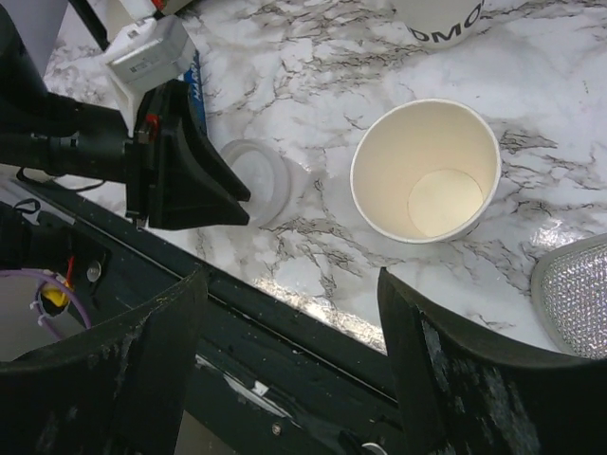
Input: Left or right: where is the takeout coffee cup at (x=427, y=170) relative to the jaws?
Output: Should be right.
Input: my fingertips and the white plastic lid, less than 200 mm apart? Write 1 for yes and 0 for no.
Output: 0
